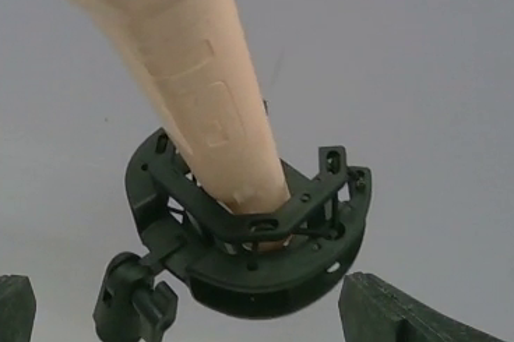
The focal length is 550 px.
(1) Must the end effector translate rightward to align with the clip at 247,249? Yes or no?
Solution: yes
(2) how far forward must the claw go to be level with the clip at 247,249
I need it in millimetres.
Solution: 45 millimetres forward.
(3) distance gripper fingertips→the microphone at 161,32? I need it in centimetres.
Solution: It measures 6.6 centimetres.
